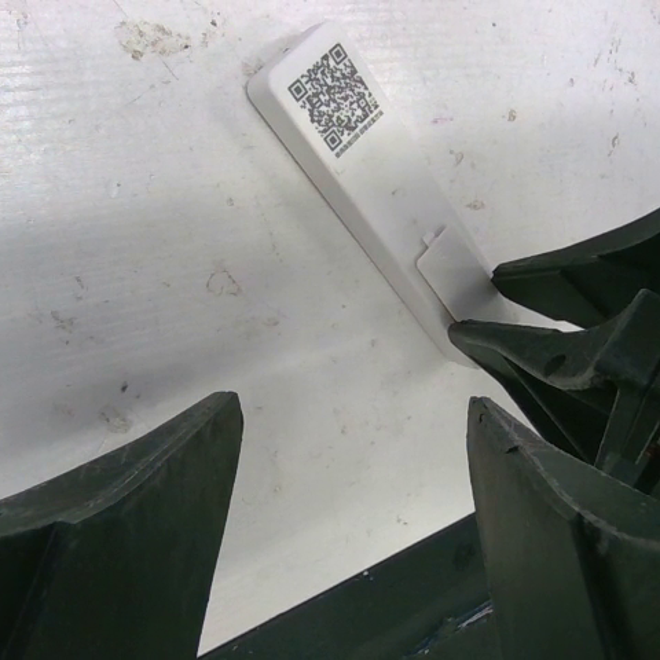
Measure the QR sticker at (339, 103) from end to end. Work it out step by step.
True size ≈ 2.7 cm
Edges: (313, 65), (360, 134)
Apparent size = √((360 − 313)² + (134 − 65)²) = 83 px
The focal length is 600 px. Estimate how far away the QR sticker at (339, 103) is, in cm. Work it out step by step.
Distance = focal length × true size ÷ apparent size = 600 × 2.7 ÷ 83 = 19.5 cm
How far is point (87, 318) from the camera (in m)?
0.190
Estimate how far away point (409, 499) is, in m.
0.283
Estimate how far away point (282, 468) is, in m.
0.242
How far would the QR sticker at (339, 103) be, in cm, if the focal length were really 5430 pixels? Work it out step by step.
Distance = focal length × true size ÷ apparent size = 5430 × 2.7 ÷ 83 = 176.6 cm
